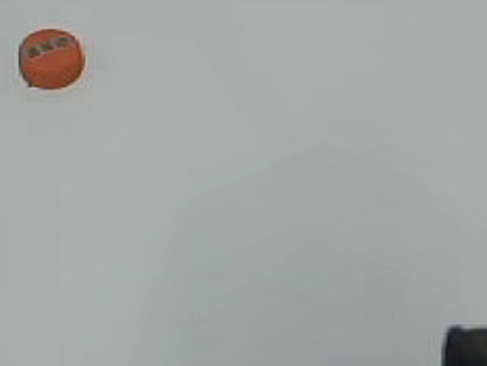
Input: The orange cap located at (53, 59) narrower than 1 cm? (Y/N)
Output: N
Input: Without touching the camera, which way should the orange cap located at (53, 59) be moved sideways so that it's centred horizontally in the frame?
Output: right
